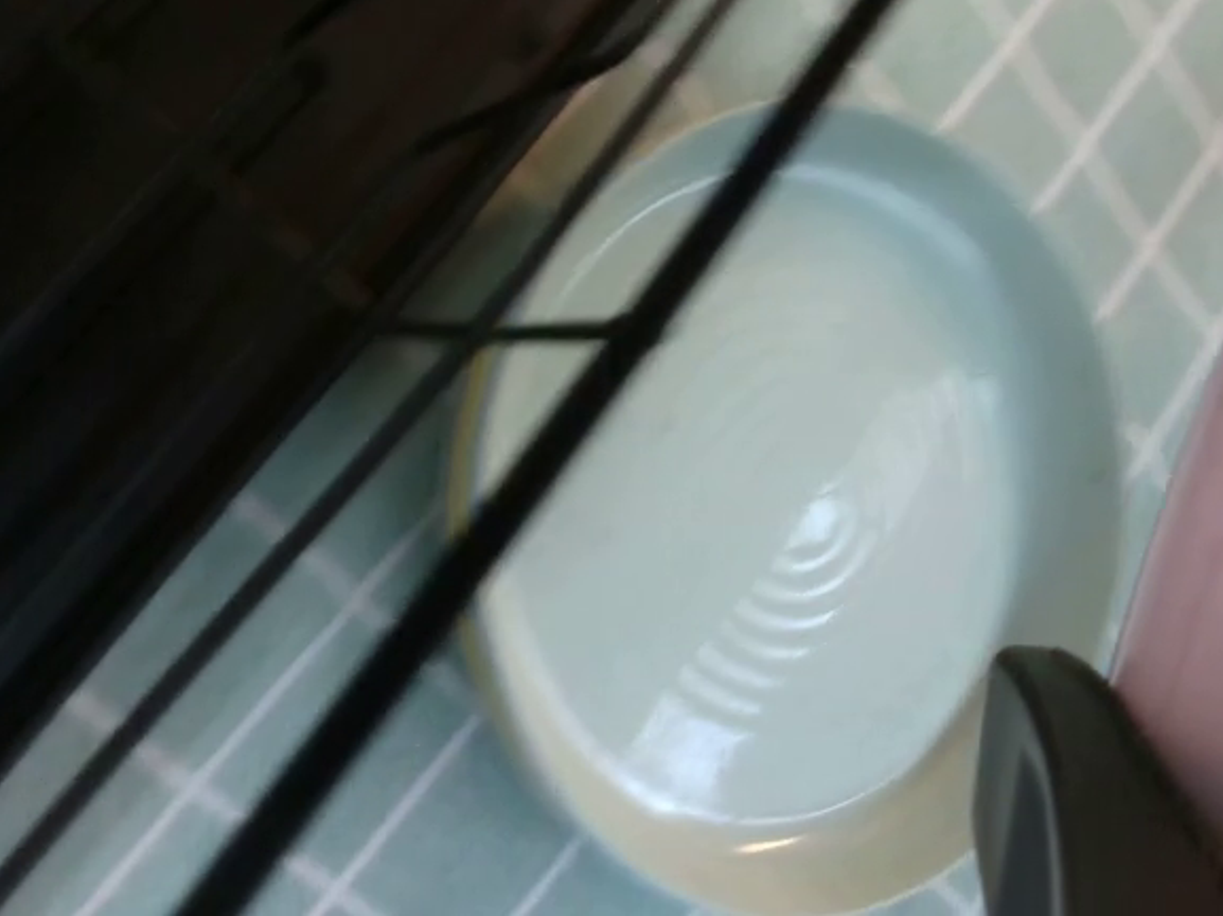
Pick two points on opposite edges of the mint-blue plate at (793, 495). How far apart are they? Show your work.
True size ≈ 18.0 cm
Opposite edges: (625, 860), (1054, 254)
Apparent size = sqrt((1054 - 625)^2 + (860 - 254)^2) = 742 px
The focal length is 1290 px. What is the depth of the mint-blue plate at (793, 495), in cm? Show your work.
Depth = focal length * true size / apparent size = 1290 * 18.0 / 742 = 31.3 cm
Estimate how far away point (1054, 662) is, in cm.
11.0
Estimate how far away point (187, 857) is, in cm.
25.5
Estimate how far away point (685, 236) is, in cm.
29.1
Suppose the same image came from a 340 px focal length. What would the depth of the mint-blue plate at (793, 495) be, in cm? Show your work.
Depth = focal length * true size / apparent size = 340 * 18.0 / 742 = 8.2 cm
